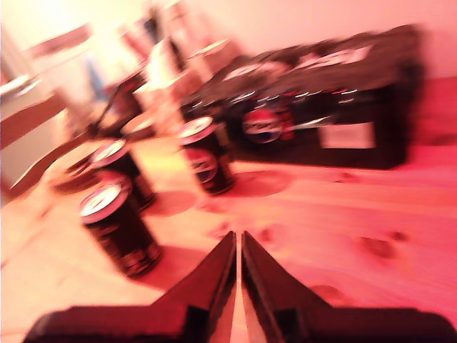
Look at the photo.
Q: The can located at (108, 212) — depth? Tell me briefly.
A: 37.9 cm from the camera.
Q: The can located at (108, 212) — how long is it? Answer in a sentence.
A: It comes to about 12.4 cm.
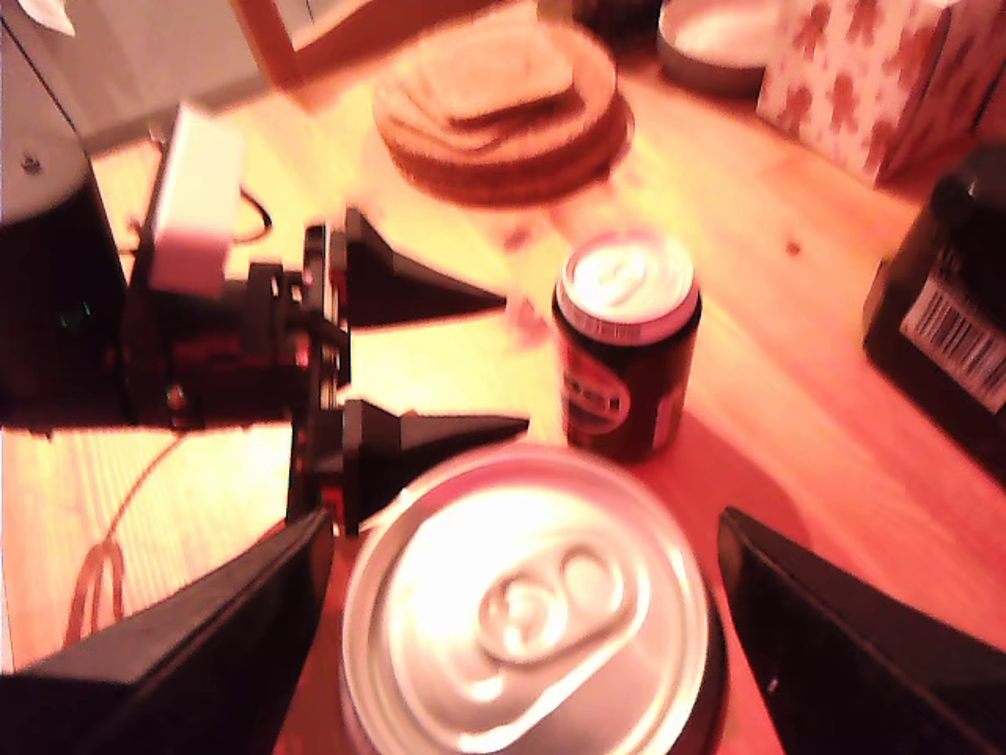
Q: The can located at (626, 302) — depth? Tell me briefly.
A: 29.4 cm from the camera.
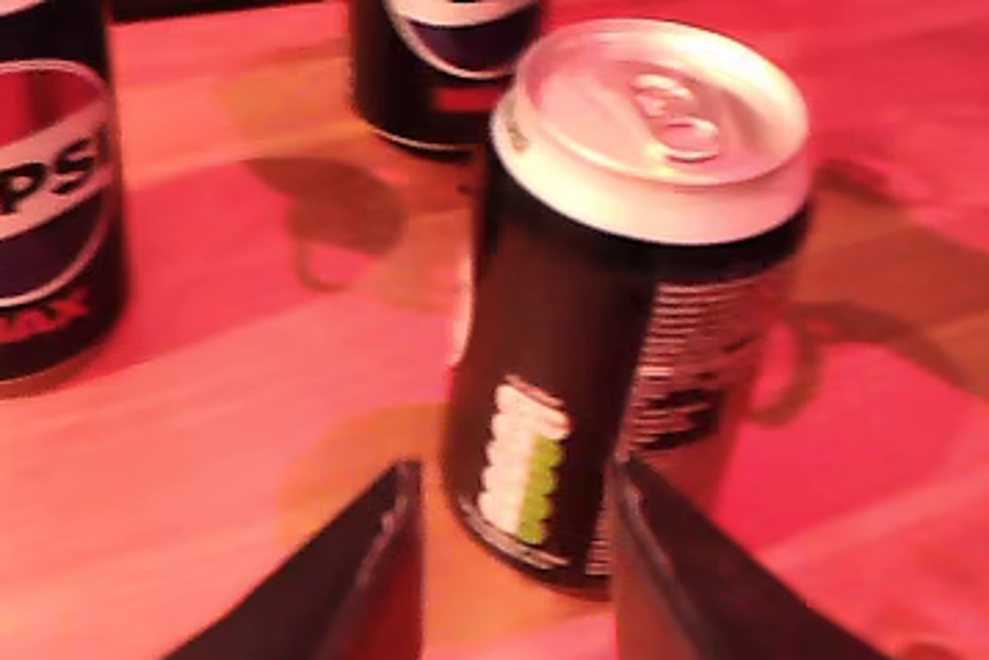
Q: The top can located at (653, 128) — depth? Tell me briefly.
A: 22.4 cm from the camera.
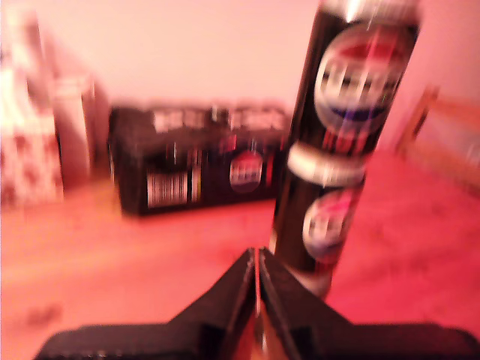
Q: The can located at (322, 187) — depth? Tell me briefly.
A: 24.6 cm from the camera.
